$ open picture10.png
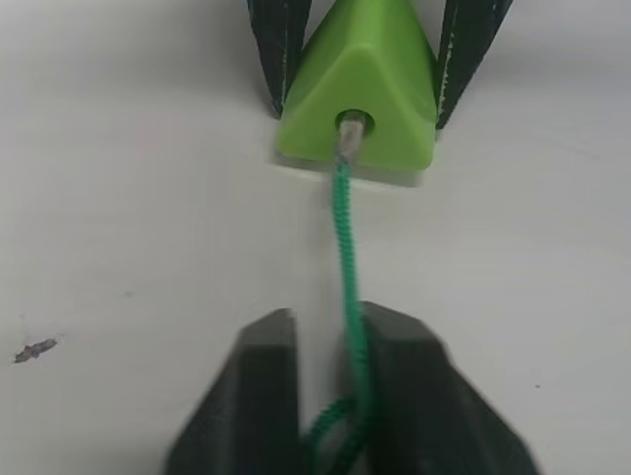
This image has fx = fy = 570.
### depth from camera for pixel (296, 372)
7.2 centimetres.

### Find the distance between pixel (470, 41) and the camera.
11.1 centimetres.

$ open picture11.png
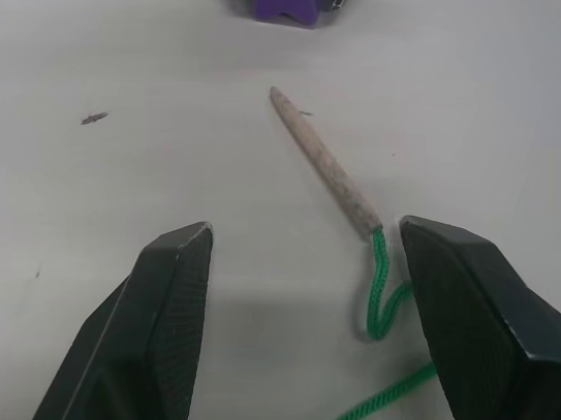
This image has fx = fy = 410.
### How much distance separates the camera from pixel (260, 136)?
11.4 centimetres.

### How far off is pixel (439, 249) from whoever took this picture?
7.9 centimetres.

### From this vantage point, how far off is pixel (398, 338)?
9.5 centimetres.

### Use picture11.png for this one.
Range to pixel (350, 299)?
9.8 centimetres.

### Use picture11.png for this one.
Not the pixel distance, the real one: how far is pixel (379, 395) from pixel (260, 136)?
7.1 centimetres.

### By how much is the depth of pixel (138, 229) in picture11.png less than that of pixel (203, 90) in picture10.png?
3.1 centimetres.

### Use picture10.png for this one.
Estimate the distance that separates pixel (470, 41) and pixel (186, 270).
6.8 centimetres.

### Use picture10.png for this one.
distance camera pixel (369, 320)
8.5 centimetres.

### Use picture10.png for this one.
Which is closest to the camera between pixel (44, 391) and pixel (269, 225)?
Pixel (44, 391).

